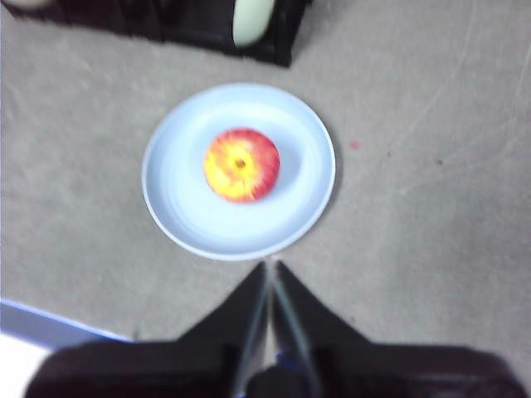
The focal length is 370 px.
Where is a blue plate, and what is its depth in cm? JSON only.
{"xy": [216, 228], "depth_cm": 38.8}
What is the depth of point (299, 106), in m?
0.405
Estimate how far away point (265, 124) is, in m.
0.428
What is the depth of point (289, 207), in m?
0.391
